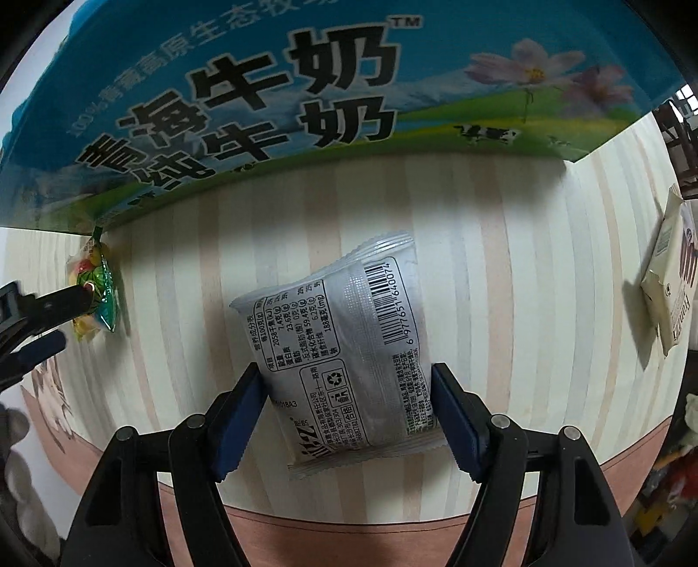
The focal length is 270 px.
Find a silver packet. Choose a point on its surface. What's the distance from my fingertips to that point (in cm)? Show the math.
Where the fingertips would meet: at (350, 369), depth: about 12.9 cm
Silver packet: at (345, 345), depth: about 10.1 cm
Forward = object depth - fingertip depth = 10.1 - 12.9 = -2.8 cm
Right of the fingertips: about -0.2 cm
Down from the fingertips: about -1.7 cm
Straight-line distance = sqrt(forward^2 + right^2 + down^2) = sqrt((-2.8)^2 + (-0.2)^2 + (-1.7)^2) = 3.3 cm
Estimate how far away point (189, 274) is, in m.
0.135
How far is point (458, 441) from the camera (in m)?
0.075
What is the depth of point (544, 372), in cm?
12.0
